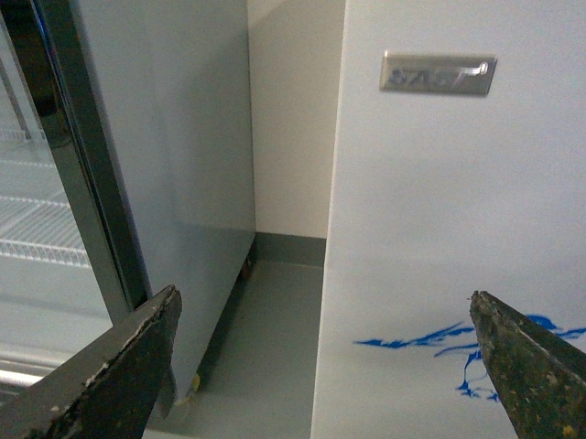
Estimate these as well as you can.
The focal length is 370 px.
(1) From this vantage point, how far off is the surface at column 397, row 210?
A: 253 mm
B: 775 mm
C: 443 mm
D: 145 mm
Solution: A
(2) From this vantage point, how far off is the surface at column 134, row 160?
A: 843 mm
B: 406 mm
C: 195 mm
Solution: B
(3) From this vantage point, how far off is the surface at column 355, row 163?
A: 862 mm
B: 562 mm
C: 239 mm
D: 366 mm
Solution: C
